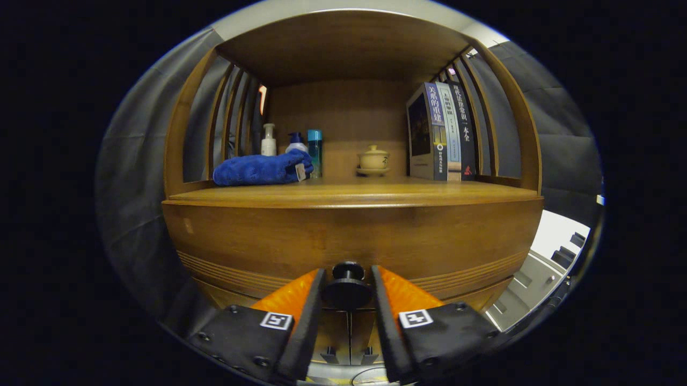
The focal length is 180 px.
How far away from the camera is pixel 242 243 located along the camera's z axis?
0.151 meters

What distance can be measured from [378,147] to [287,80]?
1.354ft

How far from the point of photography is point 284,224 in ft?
0.479

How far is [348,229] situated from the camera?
0.145 metres

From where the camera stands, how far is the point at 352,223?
14.4 cm

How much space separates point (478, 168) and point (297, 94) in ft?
1.906

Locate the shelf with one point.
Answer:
(349, 194)

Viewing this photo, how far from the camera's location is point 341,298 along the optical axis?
0.368 ft

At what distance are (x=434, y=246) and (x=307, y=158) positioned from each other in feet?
1.131

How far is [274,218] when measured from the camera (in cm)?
14.6

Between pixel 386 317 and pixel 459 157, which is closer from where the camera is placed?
pixel 386 317

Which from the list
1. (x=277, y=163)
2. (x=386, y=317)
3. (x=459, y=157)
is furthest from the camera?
(x=459, y=157)

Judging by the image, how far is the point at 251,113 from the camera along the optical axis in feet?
1.264

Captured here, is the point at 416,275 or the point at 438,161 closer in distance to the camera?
the point at 416,275

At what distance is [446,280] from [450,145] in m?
0.289

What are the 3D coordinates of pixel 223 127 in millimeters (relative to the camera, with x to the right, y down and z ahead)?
(-282, -186, 287)

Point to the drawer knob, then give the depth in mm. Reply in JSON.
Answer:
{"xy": [347, 287], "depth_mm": 111}

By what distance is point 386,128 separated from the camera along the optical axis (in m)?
0.489

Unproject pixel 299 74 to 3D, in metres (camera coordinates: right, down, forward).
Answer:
(-0.155, -0.458, 0.403)
